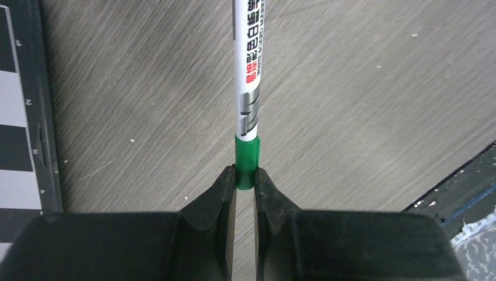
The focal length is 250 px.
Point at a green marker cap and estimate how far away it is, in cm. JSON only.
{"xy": [247, 147], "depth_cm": 12.3}
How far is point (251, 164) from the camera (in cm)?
13.3
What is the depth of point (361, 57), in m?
0.202
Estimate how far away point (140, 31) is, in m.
0.168
